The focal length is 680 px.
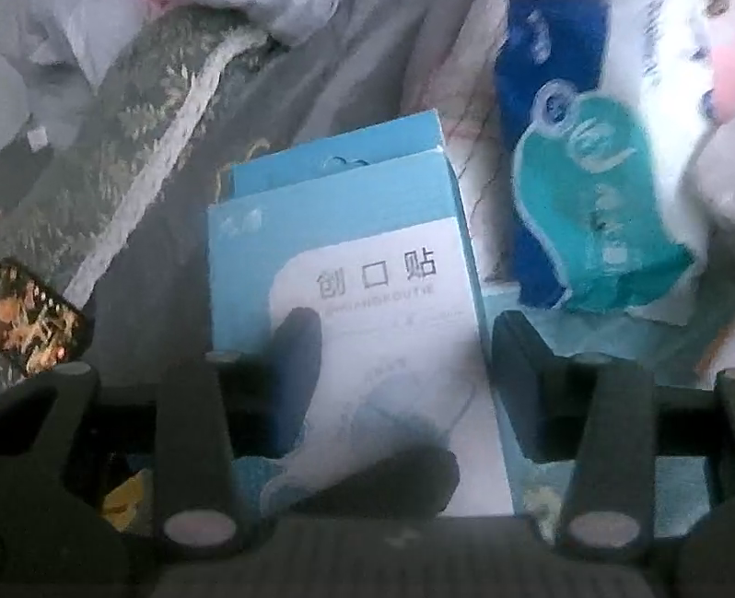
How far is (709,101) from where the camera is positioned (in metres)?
0.23

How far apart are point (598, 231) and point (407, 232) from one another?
0.414ft

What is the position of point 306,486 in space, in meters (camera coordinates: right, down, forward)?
(-0.013, 0.041, 0.145)

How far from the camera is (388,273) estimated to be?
0.16 meters

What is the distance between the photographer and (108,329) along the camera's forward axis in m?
0.51

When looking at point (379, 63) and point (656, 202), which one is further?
point (379, 63)

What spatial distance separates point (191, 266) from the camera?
479mm

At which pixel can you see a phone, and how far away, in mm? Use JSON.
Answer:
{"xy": [29, 319], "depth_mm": 553}

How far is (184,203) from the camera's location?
54.0 cm

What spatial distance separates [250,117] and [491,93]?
29.3 cm

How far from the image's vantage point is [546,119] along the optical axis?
0.25 metres

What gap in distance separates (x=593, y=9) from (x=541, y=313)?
0.423ft

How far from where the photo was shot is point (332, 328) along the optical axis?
15.5 cm

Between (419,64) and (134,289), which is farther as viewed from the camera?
(134,289)

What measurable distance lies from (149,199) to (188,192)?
1.86 inches

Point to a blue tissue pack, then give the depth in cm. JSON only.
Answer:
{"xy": [587, 176], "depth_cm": 24.7}

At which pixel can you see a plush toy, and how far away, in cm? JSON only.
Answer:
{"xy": [716, 10], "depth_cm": 24.0}

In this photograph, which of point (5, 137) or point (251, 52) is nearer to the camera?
point (251, 52)

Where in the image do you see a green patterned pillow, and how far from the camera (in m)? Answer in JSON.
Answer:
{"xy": [154, 121], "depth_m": 0.584}

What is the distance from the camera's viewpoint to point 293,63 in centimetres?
57.0

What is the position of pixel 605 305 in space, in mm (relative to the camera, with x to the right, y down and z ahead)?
(96, 5, 270)
